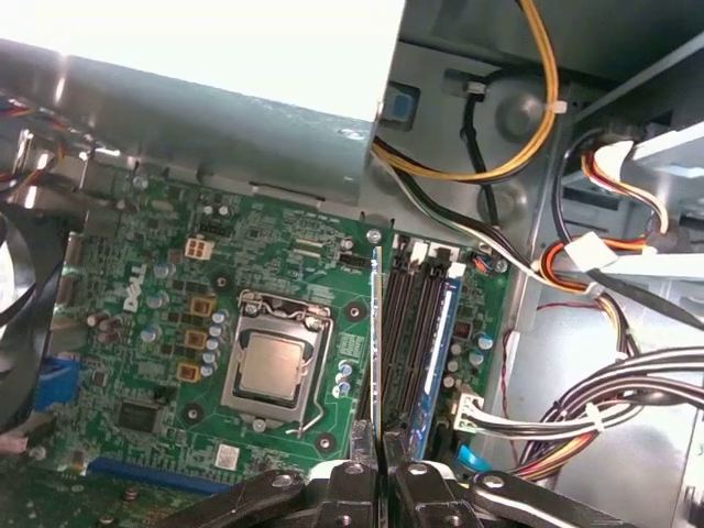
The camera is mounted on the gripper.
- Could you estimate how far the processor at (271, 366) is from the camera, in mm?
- About 236 mm
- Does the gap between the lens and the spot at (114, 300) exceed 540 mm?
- No
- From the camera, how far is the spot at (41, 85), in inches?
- About 5.3 in
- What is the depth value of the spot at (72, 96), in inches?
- About 5.5 in
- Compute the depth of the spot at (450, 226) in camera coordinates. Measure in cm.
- About 23.7 cm
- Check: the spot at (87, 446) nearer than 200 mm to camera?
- No
